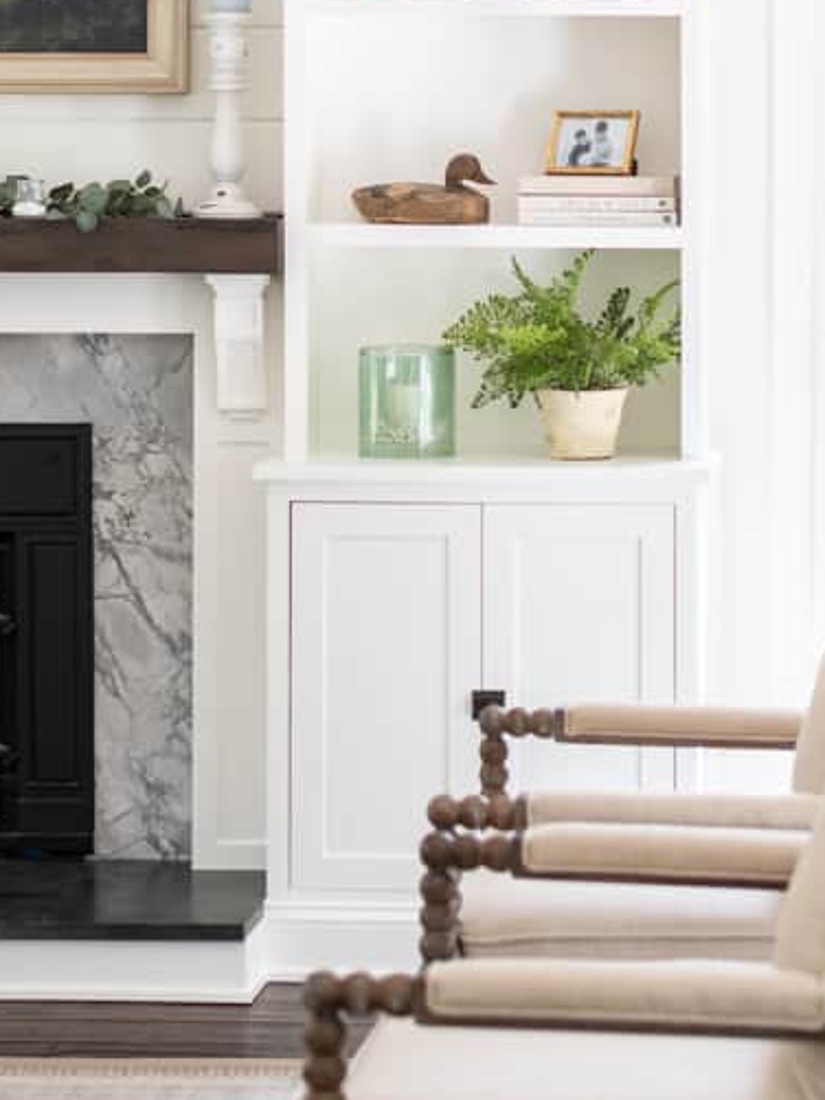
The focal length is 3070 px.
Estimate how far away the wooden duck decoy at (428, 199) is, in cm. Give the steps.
Endpoints: (355, 189), (492, 189)
Physical size ~ 27.1 cm
Size in pixels = 492 - 355 = 137 px
Distance from the camera = focal length * physical size / size in pixels = 3070 * 27.1 / 137 = 607.3 cm
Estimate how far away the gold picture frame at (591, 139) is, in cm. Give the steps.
Endpoints: (547, 144), (637, 144)
Physical size ~ 18.1 cm
Size in pixels = 637 - 547 = 90 px
Distance from the camera = focal length * physical size / size in pixels = 3070 * 18.1 / 90 = 617.4 cm
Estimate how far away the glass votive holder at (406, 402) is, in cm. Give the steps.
Endpoints: (406, 345), (406, 460)
Physical size ~ 22.8 cm
Size in pixels = 460 - 345 = 115 px
Distance from the camera = focal length * physical size / size in pixels = 3070 * 22.8 / 115 = 608.7 cm
